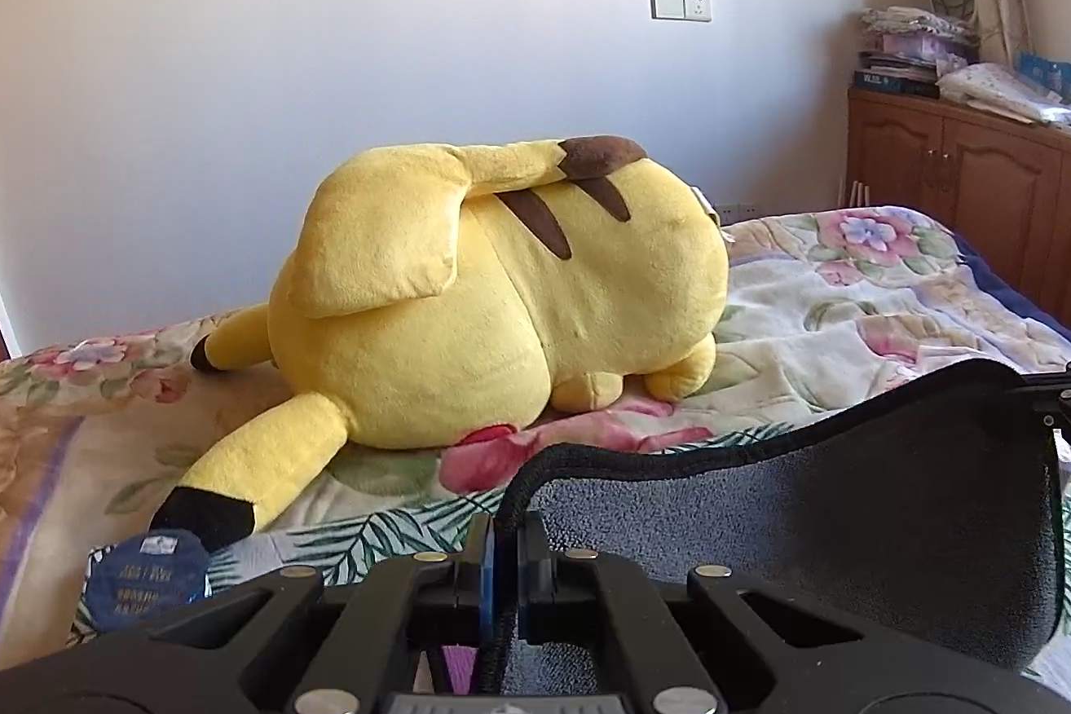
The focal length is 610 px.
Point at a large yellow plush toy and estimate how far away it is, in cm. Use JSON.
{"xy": [506, 304], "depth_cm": 42.8}
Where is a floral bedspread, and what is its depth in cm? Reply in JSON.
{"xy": [873, 304], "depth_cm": 61.0}
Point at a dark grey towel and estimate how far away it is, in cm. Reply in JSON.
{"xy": [832, 524], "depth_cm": 19.2}
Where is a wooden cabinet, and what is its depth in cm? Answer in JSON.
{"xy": [995, 190], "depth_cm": 101.3}
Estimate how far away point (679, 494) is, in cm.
18.1
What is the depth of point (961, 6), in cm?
115.1
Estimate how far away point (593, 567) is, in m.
0.100
